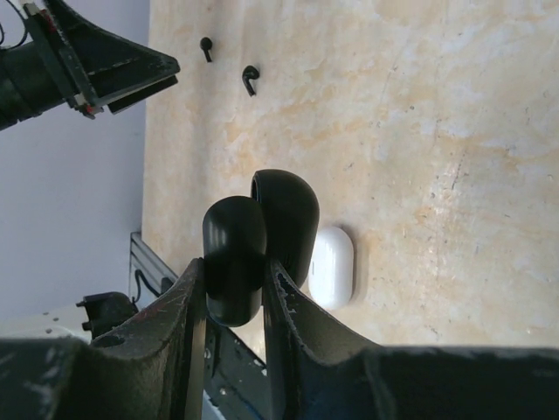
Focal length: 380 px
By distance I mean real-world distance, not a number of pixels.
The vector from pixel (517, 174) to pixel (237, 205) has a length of seventeen centimetres.
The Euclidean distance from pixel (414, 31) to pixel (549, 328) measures nineteen centimetres.
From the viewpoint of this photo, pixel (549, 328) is twenty-one centimetres away.
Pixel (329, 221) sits thirty-three centimetres from the camera.
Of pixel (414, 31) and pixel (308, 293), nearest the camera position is pixel (414, 31).
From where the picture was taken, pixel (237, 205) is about thirteen centimetres away.
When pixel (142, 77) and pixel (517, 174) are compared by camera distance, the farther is pixel (142, 77).
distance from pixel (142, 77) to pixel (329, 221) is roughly twenty-one centimetres
